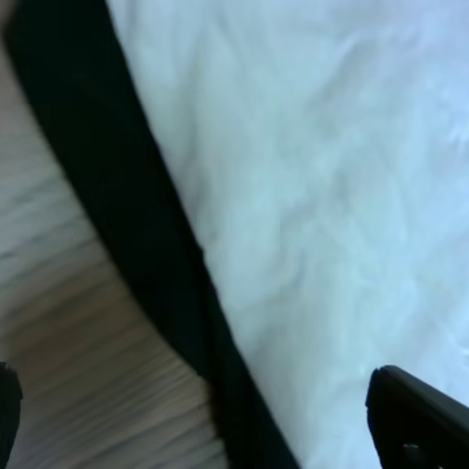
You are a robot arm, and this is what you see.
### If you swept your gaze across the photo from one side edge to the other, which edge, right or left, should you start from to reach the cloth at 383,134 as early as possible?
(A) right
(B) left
A

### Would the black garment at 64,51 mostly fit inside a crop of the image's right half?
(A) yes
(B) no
B

